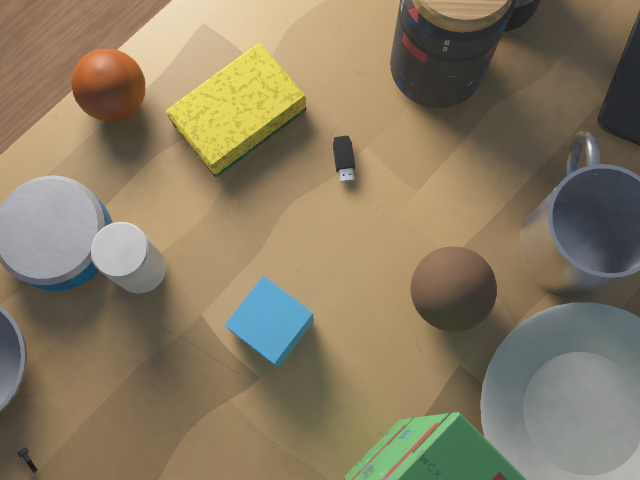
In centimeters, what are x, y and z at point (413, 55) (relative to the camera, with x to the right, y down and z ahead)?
(6.8, -13.4, 58.0)

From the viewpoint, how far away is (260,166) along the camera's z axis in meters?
0.642

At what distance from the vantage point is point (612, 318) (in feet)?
1.943

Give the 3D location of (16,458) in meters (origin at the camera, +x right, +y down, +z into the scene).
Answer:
(-0.225, 0.162, 0.591)

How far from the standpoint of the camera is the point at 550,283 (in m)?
0.594

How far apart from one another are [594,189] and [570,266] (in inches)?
3.33

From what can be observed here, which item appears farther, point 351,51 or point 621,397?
point 351,51

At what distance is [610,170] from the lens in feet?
1.808

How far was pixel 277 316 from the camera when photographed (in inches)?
22.39

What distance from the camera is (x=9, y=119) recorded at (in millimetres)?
1377

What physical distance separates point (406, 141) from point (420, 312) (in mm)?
149

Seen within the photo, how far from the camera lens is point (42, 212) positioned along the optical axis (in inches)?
23.56

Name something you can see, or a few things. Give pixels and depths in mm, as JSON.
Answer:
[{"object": "mug", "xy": [584, 227], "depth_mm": 624}, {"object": "ball", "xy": [453, 289], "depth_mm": 555}]

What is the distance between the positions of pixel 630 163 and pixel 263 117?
0.296 meters

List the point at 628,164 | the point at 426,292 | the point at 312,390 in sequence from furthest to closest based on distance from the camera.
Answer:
the point at 628,164 > the point at 312,390 > the point at 426,292

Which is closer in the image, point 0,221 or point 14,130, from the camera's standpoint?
point 0,221

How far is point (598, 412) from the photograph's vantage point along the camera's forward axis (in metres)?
0.591

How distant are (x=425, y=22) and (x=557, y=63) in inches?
6.99
